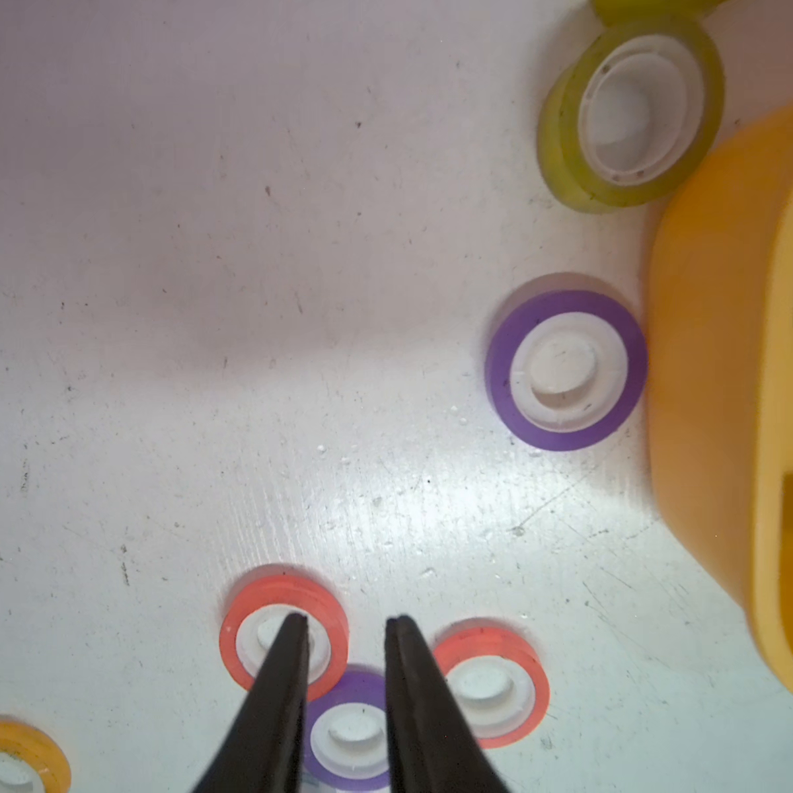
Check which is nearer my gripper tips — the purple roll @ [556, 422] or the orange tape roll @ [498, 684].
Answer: purple roll
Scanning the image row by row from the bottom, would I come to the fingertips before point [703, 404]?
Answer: yes
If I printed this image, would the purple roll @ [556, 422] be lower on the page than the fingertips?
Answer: no
